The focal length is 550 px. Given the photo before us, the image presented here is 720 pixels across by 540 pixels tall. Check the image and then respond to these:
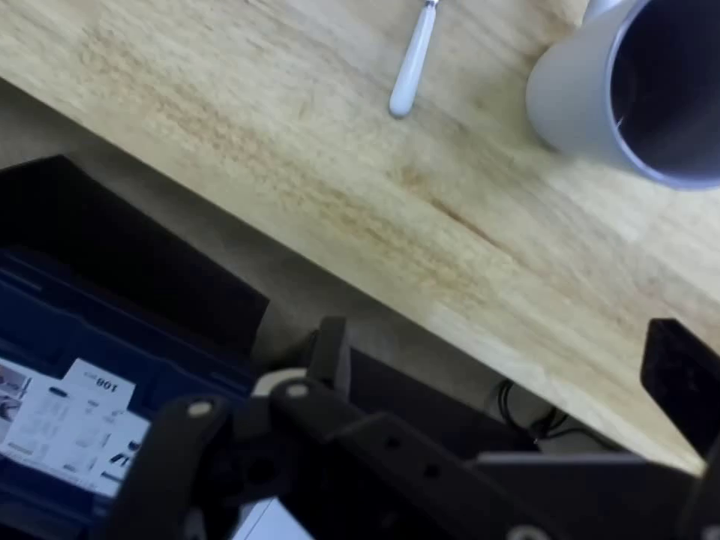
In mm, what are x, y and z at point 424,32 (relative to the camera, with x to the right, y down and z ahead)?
(37, -136, 314)

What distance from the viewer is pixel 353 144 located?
0.331m

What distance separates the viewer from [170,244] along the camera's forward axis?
986 millimetres

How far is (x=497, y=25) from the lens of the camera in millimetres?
313

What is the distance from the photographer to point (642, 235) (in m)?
0.347

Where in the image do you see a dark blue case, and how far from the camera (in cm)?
(94,322), 59.6 cm

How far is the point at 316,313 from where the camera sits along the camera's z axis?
1.086 metres

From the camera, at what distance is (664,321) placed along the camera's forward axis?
142mm

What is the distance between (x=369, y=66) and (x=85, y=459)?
550 millimetres

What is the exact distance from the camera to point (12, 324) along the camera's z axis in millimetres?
585

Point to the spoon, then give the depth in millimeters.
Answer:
(415, 64), 318 millimeters

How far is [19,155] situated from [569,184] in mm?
995

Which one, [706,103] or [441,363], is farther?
[441,363]

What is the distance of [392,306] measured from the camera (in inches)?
14.17

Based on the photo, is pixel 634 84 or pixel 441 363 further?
pixel 441 363

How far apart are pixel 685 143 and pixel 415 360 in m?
0.894

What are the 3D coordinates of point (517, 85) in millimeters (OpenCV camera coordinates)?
(94, -110, 322)

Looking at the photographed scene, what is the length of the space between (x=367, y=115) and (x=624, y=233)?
0.594 ft

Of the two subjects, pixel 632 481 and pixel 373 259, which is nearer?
pixel 632 481

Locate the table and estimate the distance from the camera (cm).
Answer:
[334, 180], 33.7 cm
